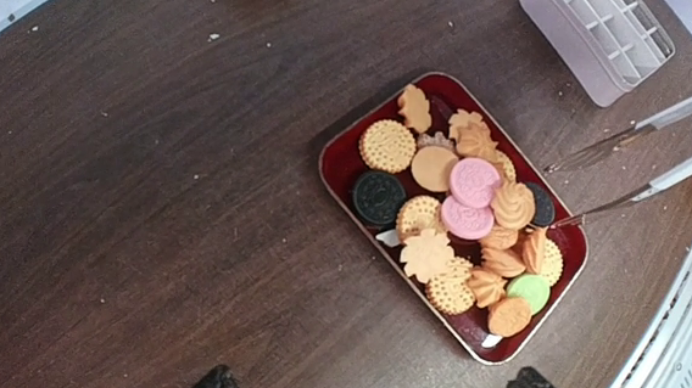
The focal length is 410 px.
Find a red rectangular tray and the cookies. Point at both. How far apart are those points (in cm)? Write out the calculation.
Red rectangular tray: at (447, 90), depth ≈ 38.3 cm
Cookies: at (457, 217), depth ≈ 32.2 cm
Offset in the image plane ≈ 11.6 cm
Depth offset = 38.3 - 32.2 = 6.1 cm
Distance = √(offset in the image plane² + depth offset²) = √(11.6² + 6.1²) = 13.1 cm
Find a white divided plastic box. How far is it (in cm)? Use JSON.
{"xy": [597, 22], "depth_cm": 42.2}
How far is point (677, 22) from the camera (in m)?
0.584
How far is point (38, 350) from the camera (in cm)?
24.3
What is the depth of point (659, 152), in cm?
45.6
